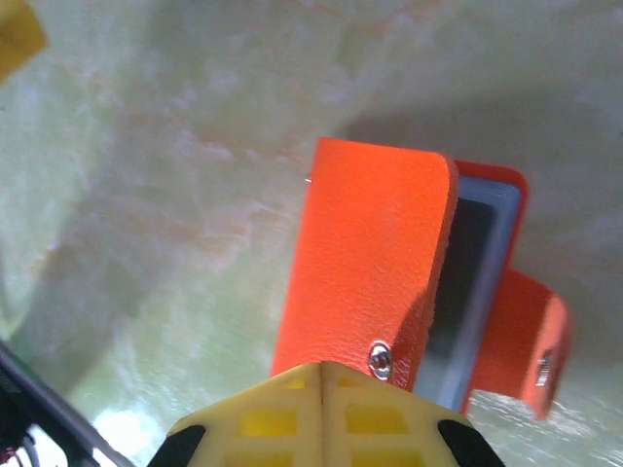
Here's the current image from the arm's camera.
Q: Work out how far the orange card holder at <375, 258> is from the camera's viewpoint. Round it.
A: The camera is 11 centimetres from the orange card holder at <375, 258>.
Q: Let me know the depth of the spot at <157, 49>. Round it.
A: Its depth is about 19 centimetres.
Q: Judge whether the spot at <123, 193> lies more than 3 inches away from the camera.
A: yes
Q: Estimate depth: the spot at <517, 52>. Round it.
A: Approximately 11 centimetres.
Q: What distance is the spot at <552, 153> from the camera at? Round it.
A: Close to 11 centimetres.
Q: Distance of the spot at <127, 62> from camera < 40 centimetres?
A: yes
